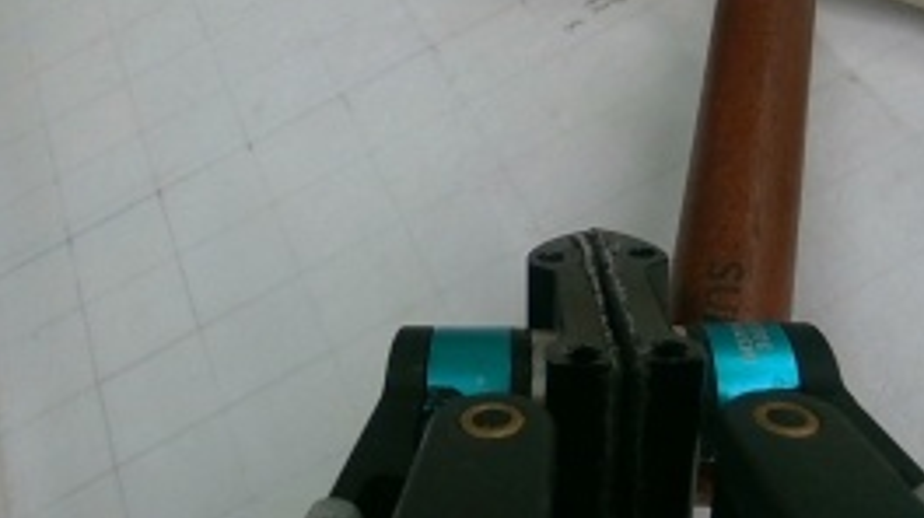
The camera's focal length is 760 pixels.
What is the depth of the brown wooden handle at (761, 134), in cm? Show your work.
Physical size ≈ 1.5 cm
Endpoints: (699, 130), (804, 138)
Apparent size = √((804 - 699)² + (138 - 130)²) = 105 px
Distance from the camera = focal length × physical size / apparent size = 760 × 1.5 / 105 = 10.9 cm
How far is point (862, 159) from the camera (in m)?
0.15
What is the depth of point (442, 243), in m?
0.16
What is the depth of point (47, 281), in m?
0.17
